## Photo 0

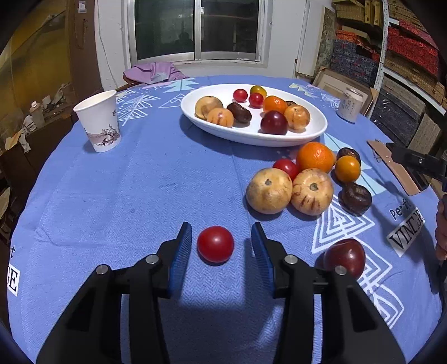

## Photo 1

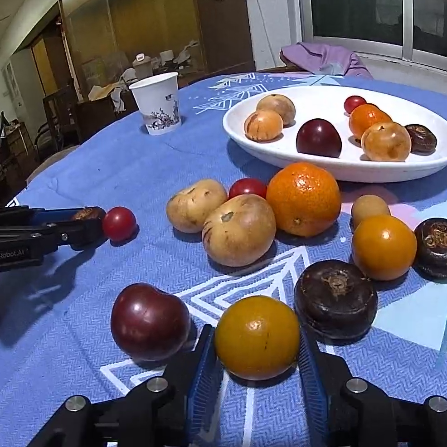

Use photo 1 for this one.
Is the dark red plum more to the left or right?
Left
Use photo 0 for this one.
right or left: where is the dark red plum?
Right
